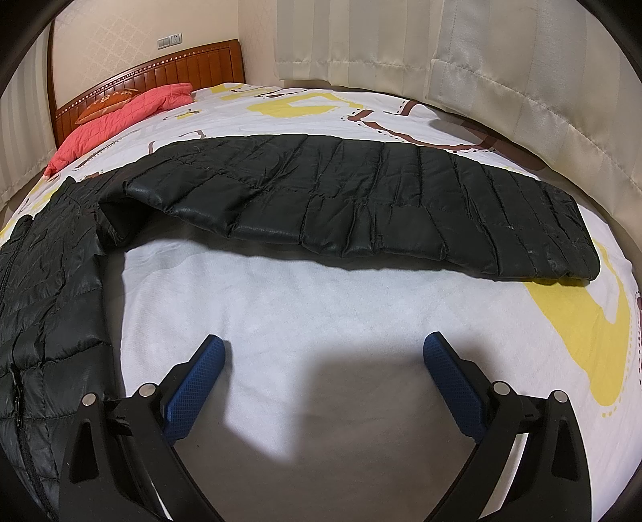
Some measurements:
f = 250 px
For the spot at pixel <269, 96> versus the spot at pixel <380, 463>, closer to the camera is the spot at pixel <380, 463>.
The picture puts the spot at pixel <163, 340> at a depth of 10 cm.
Looking at the spot at pixel <308, 163> and the spot at pixel <417, 446>, the one further back is the spot at pixel <308, 163>.
